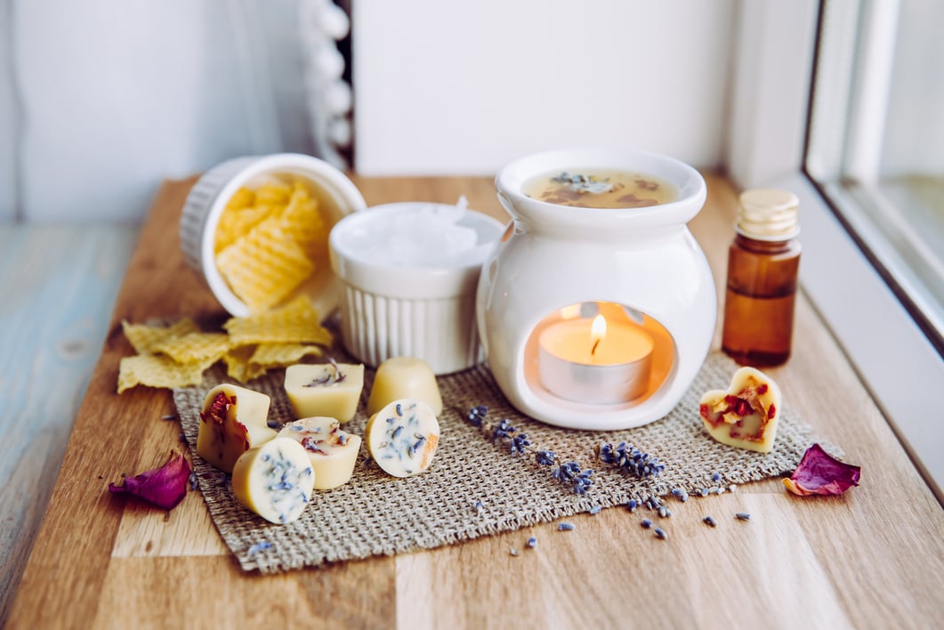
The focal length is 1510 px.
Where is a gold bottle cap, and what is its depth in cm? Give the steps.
Position in the image: (768, 214)
Edge pixels: (738, 213), (795, 216)
Size in the image = √((795 - 738)² + (216 - 213)²) = 57 px
True size ≈ 2.0 cm
Depth = focal length · true size / size in the image = 1510 · 2.0 / 57 = 53.0 cm
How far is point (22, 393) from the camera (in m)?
0.564
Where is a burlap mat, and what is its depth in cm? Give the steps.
Position in the image: (476, 476)
Edge pixels: (212, 509), (806, 439)
Size in the image = √((806 - 212)² + (509 - 439)²) = 598 px
True size ≈ 19.0 cm
Depth = focal length · true size / size in the image = 1510 · 19.0 / 598 = 48.0 cm
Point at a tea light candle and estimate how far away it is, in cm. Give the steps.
Position in the image: (594, 359)
Edge pixels: (538, 355), (650, 365)
Size in the image = √((650 - 538)² + (365 - 355)²) = 112 px
True size ≈ 3.8 cm
Depth = focal length · true size / size in the image = 1510 · 3.8 / 112 = 51.2 cm
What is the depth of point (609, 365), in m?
0.503
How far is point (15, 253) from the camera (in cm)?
68.4
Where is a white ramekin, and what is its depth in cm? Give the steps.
Position in the image: (243, 175)
Edge pixels: (181, 240), (356, 189)
Size in the image = √((356 - 181)² + (240 - 189)²) = 182 px
True size ≈ 6.8 cm
Depth = focal length · true size / size in the image = 1510 · 6.8 / 182 = 56.4 cm
